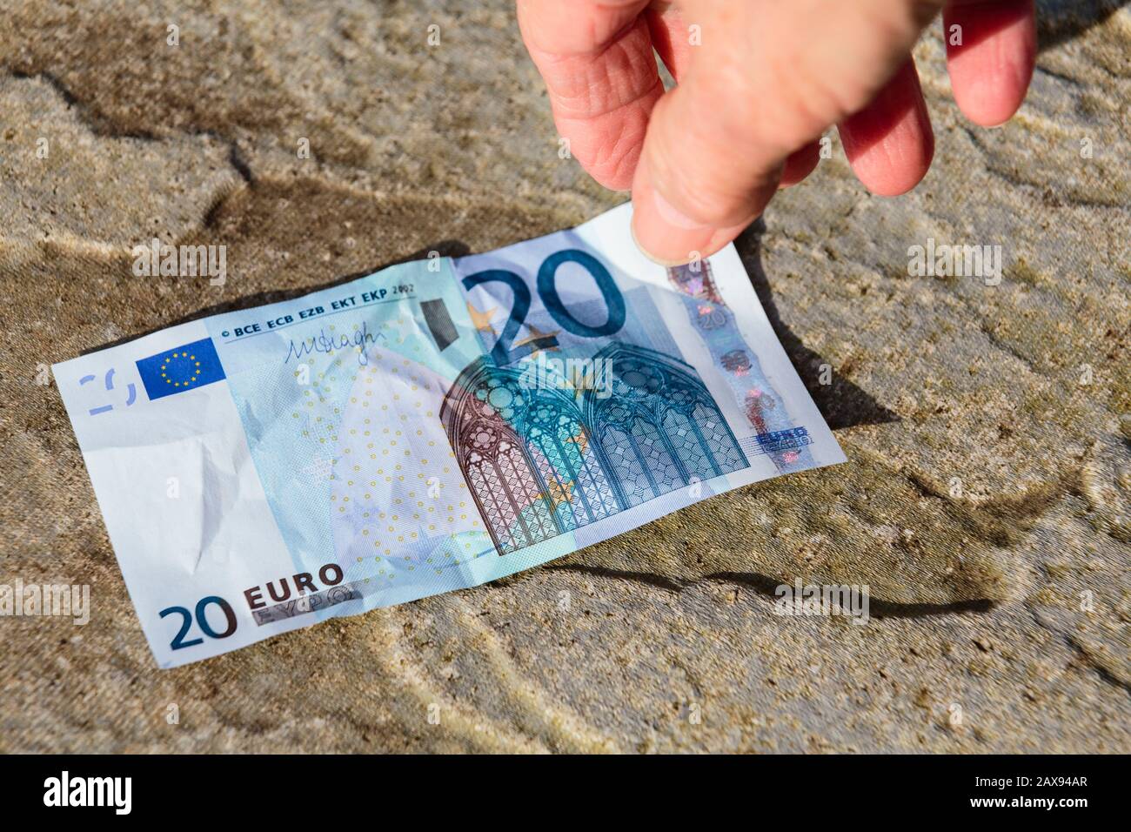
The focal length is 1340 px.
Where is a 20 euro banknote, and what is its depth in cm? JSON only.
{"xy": [428, 432], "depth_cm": 24.8}
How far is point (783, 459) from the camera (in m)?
0.247
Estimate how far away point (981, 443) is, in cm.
25.0
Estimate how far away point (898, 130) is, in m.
0.235
